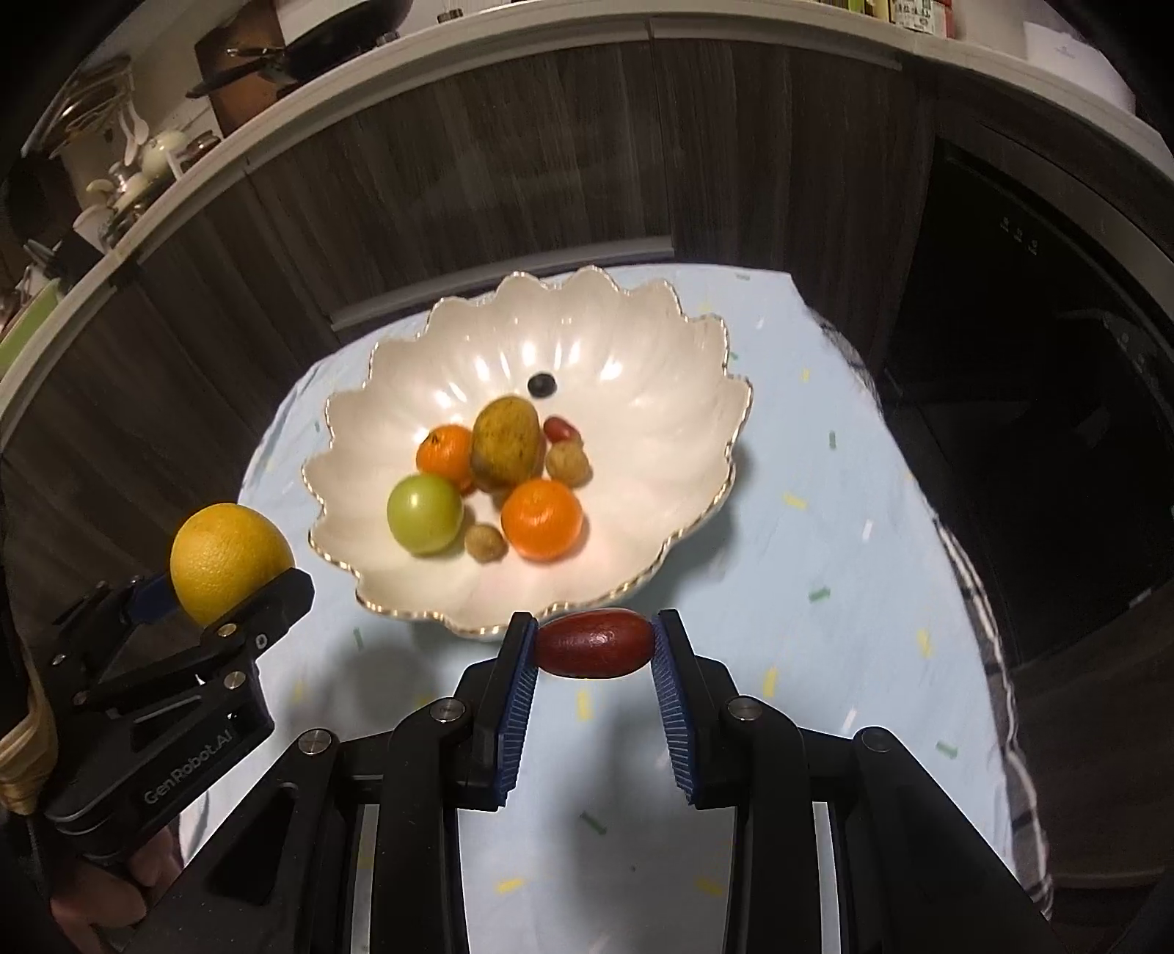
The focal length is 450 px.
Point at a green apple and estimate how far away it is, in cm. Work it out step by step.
Position in the image: (425, 511)
Opposite edges: (425, 473), (425, 554)
Apparent size = 554 - 473 = 81 px
True size ≈ 4.8 cm
Distance = focal length · true size / apparent size = 450 · 4.8 / 81 = 26.7 cm
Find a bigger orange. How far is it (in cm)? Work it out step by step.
Position in the image: (540, 514)
Opposite edges: (518, 486), (566, 552)
Apparent size = √((566 - 518)² + (552 - 486)²) = 82 px
True size ≈ 4.5 cm
Distance = focal length · true size / apparent size = 450 · 4.5 / 82 = 24.7 cm
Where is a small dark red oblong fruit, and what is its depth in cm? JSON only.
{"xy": [596, 643], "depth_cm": 11.0}
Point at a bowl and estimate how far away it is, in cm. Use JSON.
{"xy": [654, 402], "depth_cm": 30.5}
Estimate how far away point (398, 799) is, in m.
0.049
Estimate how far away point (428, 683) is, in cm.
23.5
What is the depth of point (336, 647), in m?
0.254
